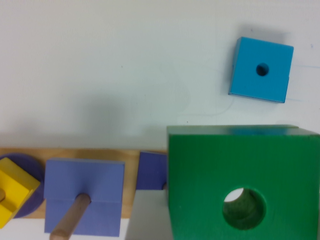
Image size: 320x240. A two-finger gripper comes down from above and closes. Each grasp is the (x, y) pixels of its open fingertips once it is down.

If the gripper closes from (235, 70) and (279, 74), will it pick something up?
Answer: No

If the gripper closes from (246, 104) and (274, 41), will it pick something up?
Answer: Yes

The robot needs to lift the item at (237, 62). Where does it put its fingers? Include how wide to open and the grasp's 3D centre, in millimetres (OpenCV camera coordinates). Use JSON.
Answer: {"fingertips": [[224, 66], [290, 77]], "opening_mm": 90, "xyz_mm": [127, -62, 405]}

